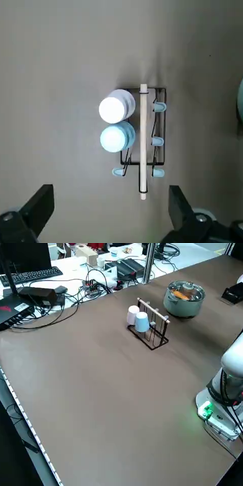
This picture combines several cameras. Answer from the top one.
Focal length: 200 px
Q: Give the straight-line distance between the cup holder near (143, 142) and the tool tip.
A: 26 cm
